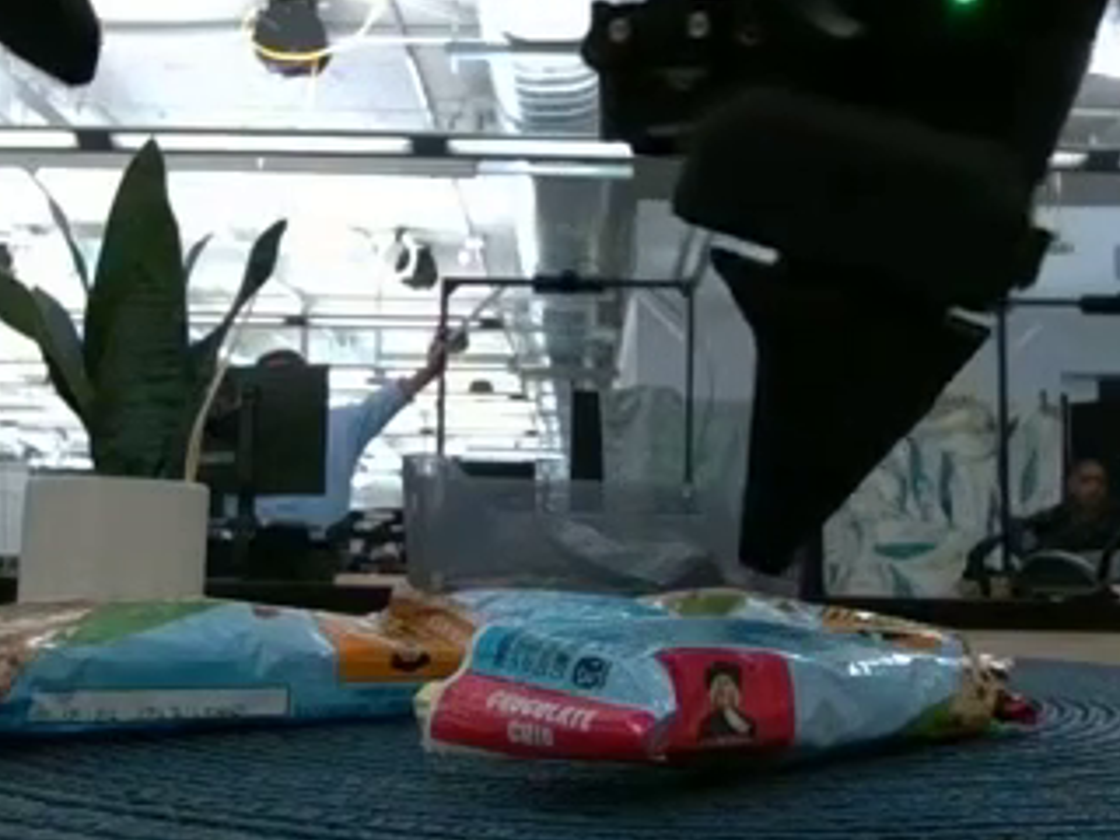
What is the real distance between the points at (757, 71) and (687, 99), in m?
0.018
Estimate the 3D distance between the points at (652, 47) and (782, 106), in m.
0.066
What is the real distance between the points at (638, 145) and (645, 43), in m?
0.056
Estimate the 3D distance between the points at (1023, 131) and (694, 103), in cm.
7.3
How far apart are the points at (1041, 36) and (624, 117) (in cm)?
9.3
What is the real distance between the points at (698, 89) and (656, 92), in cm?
1.0
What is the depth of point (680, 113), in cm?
26.9
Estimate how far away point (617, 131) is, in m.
0.275
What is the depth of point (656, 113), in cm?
27.1
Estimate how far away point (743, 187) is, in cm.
19.7
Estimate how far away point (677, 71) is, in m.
0.249
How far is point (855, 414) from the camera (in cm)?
24.9
